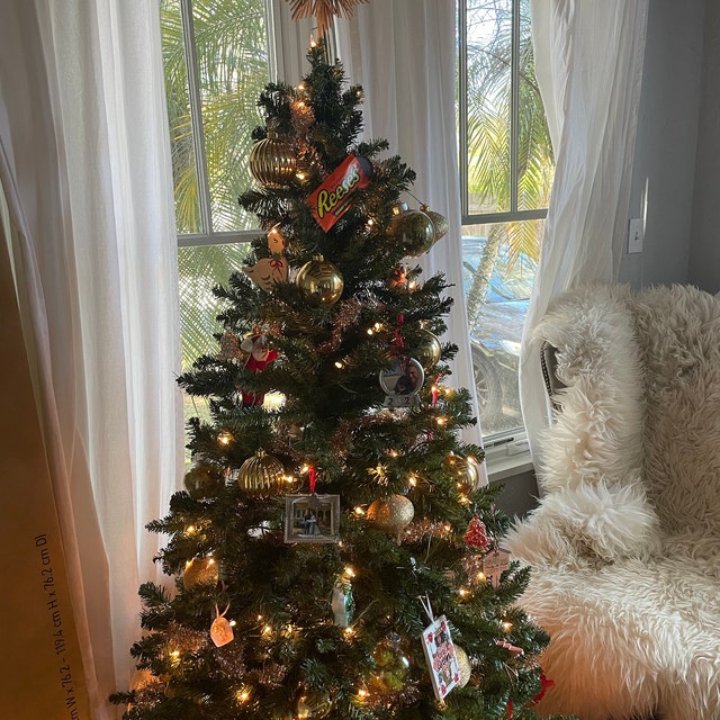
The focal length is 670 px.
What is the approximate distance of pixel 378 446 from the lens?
0.93 meters

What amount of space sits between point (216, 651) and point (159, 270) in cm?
69

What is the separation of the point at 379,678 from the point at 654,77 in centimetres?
191

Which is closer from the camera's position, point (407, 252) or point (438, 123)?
point (407, 252)

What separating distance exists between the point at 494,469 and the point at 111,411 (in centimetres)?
117

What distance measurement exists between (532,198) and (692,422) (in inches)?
30.8

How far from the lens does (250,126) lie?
1457mm

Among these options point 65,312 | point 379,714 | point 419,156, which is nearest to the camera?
point 379,714

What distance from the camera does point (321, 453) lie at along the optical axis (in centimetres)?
90

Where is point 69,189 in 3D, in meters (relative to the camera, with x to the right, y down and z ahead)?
(-0.49, -0.29, 1.11)

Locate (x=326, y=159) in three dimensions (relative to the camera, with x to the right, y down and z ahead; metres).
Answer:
(-0.05, -0.30, 0.98)

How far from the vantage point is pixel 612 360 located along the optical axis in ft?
5.35

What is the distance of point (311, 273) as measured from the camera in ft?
2.95

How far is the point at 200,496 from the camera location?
989 mm

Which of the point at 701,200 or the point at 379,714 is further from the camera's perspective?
the point at 701,200

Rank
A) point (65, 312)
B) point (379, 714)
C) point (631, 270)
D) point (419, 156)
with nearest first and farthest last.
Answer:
1. point (379, 714)
2. point (65, 312)
3. point (419, 156)
4. point (631, 270)

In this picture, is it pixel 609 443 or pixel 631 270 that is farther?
pixel 631 270

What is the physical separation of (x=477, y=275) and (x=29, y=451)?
131 centimetres

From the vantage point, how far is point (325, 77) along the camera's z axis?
0.96 meters

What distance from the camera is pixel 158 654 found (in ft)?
3.36

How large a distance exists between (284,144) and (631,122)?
1292 mm

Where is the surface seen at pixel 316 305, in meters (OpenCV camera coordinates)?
(-0.06, -0.08, 0.92)

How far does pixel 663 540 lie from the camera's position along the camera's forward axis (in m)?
1.61
